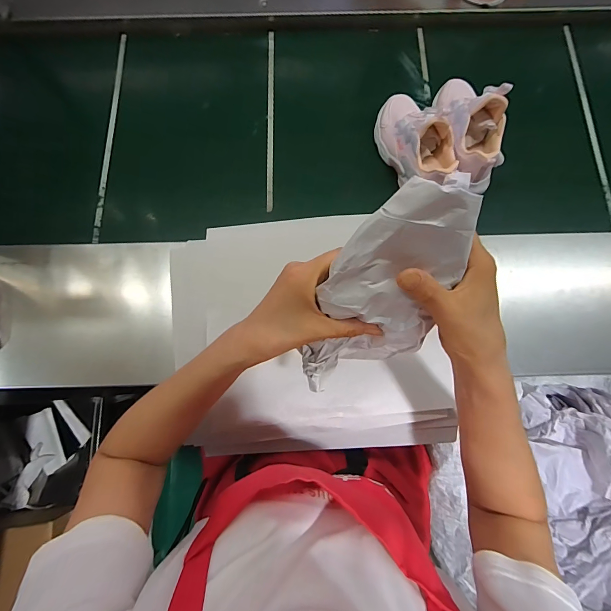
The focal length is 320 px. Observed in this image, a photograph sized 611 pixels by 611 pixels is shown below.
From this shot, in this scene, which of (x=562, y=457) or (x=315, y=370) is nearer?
(x=315, y=370)

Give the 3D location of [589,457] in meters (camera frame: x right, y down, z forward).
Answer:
(0.472, 0.252, 0.534)

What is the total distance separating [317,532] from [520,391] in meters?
0.450

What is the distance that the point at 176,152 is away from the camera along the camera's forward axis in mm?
944

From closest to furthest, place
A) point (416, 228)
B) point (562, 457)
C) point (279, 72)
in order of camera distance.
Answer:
point (416, 228)
point (562, 457)
point (279, 72)

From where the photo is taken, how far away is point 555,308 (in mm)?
526

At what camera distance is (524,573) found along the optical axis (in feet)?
0.845

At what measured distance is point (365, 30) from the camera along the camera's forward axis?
2.183ft

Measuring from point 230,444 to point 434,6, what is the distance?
94.0 cm

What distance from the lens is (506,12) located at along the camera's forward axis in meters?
0.705

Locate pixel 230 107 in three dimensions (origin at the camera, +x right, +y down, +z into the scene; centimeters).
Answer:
(-21.6, -56.9, 92.3)

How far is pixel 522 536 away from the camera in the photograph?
0.303m

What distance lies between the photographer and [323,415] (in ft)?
1.364

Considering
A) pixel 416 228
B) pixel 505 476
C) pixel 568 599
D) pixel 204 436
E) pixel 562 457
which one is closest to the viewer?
pixel 416 228

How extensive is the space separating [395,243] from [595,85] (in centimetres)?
95.7

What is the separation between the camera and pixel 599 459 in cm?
51.7

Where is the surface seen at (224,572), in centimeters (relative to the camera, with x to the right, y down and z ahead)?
(-5.9, 19.3, 23.2)

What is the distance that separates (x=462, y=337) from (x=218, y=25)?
84.2 cm

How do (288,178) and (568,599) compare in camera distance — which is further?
(288,178)

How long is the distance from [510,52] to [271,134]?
577mm

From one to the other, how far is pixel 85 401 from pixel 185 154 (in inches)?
29.54

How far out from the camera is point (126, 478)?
0.314 meters
